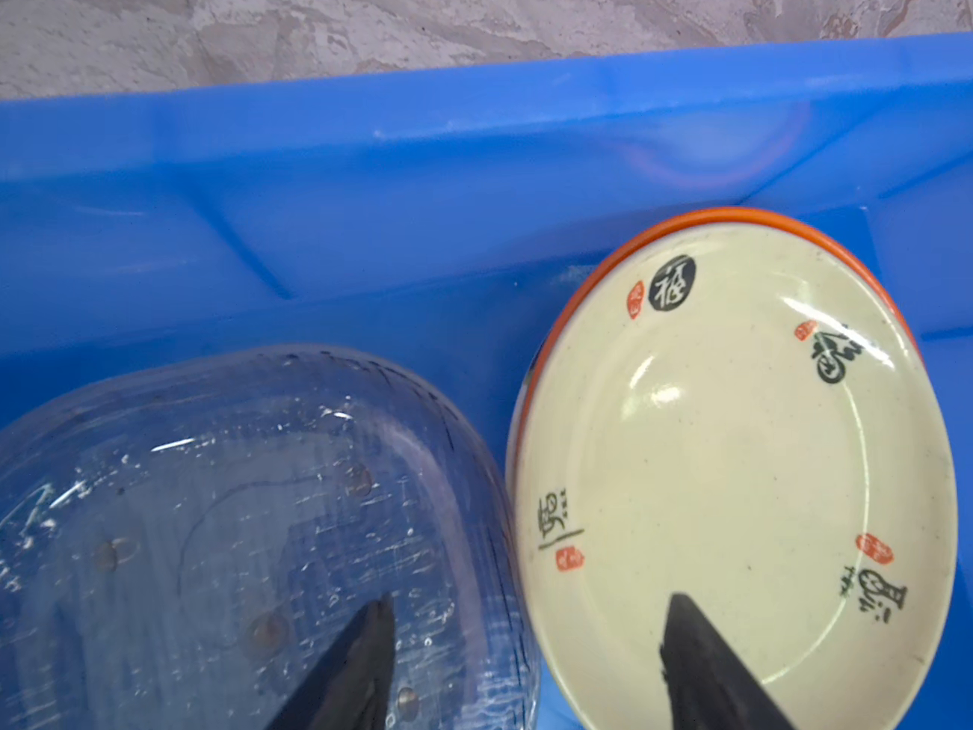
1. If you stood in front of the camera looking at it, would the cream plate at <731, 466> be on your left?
yes
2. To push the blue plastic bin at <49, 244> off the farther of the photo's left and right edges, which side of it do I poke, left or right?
left
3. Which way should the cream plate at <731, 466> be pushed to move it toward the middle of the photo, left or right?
left
